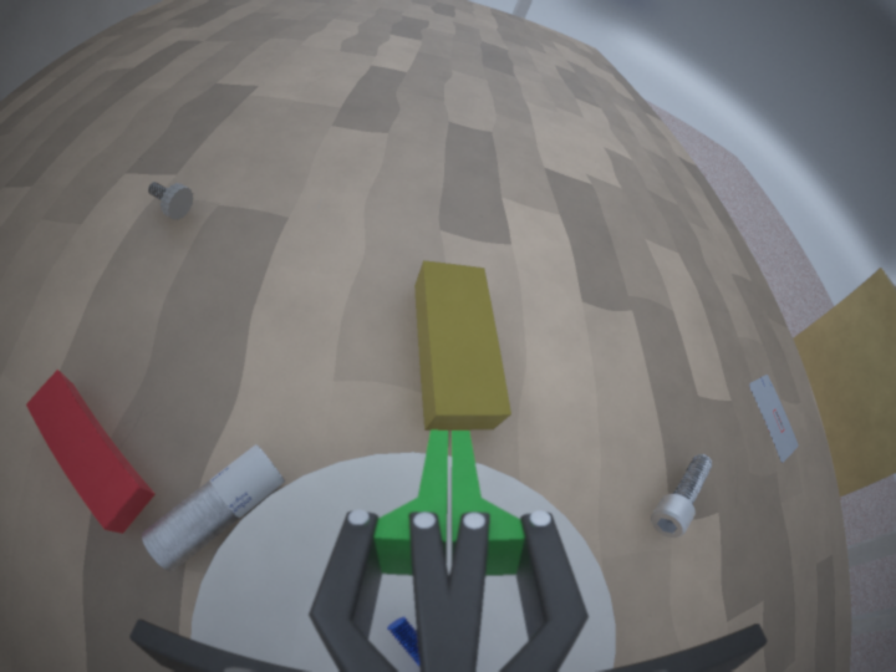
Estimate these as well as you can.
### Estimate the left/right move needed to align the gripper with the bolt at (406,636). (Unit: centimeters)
left: 1.7 cm

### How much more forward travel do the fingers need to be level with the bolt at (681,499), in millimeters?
41 mm

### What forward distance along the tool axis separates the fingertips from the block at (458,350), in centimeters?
8.4 cm

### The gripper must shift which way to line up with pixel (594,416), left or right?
right

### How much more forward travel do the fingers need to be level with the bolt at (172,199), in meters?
0.121 m

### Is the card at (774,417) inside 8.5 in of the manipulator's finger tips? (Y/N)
N

